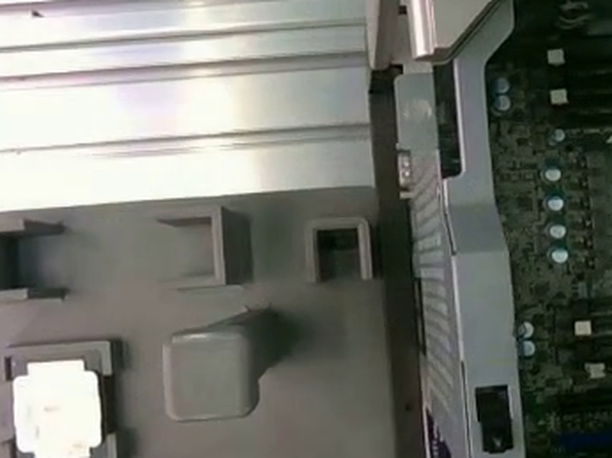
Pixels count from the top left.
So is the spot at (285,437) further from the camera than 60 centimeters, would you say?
no
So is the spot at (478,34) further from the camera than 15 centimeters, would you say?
yes
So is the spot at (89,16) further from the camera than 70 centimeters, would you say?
no
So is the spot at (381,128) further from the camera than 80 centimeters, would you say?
no
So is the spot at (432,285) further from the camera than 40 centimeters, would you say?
no
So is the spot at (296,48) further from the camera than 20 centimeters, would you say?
yes
